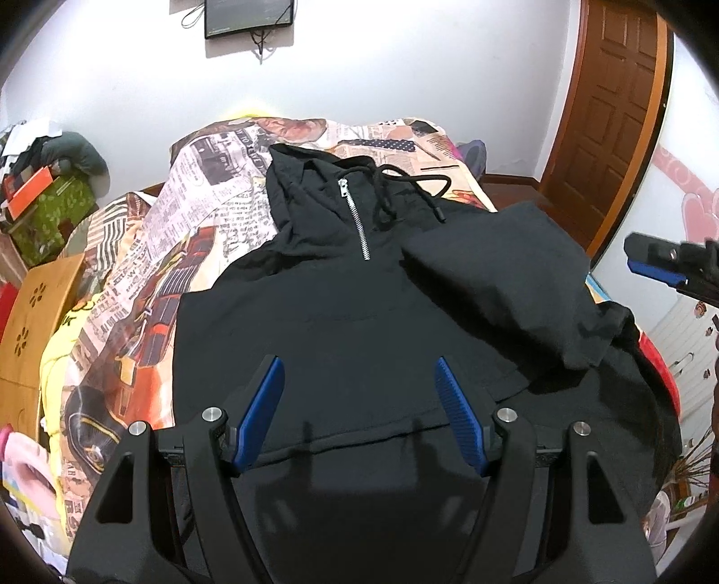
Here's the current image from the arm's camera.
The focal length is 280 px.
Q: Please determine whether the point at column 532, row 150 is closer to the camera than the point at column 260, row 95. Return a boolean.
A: false
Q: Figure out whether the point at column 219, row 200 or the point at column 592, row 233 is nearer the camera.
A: point at column 219, row 200
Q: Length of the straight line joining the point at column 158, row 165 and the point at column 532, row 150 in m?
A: 2.527
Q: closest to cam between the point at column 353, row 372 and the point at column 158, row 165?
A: point at column 353, row 372
